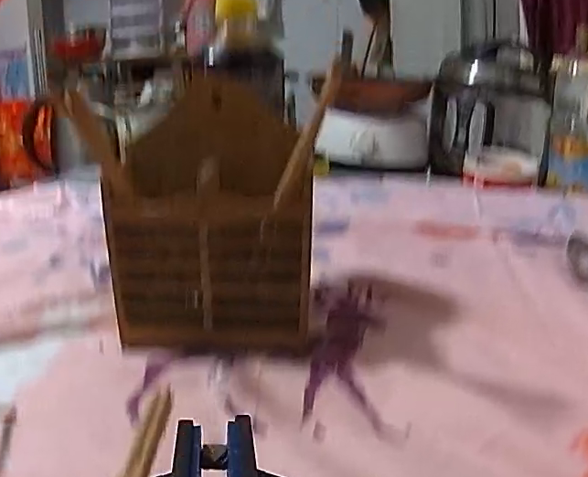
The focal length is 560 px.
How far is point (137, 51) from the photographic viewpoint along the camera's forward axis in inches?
88.28

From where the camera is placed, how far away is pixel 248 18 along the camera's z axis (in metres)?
0.427

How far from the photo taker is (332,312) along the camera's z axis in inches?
18.38

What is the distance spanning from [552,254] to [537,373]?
27.0cm

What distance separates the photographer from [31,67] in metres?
2.334

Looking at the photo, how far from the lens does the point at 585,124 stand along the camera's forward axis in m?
0.819

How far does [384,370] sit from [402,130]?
0.721 metres

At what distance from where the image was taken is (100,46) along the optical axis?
2.202 m

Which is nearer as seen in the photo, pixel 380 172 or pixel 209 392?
pixel 209 392

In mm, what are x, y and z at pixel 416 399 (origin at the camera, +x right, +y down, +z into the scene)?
(81, 101, 345)

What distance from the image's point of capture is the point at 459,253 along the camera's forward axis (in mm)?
592

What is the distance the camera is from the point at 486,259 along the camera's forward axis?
580 millimetres

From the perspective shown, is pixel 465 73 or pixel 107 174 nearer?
pixel 107 174

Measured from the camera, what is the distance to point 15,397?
1.106 feet

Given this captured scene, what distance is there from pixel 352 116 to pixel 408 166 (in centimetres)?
13.7

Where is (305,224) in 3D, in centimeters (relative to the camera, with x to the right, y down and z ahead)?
(0.8, -1.0, 37.6)

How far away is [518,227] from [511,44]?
1.755 ft

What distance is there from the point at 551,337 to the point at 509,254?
194mm

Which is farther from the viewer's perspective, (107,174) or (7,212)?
(7,212)

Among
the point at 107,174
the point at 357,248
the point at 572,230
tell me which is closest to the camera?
the point at 107,174

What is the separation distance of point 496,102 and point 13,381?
91.2 centimetres

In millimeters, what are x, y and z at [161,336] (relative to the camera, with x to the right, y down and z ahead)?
(-98, 72, 403)

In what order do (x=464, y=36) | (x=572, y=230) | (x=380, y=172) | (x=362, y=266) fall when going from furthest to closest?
(x=464, y=36), (x=380, y=172), (x=572, y=230), (x=362, y=266)
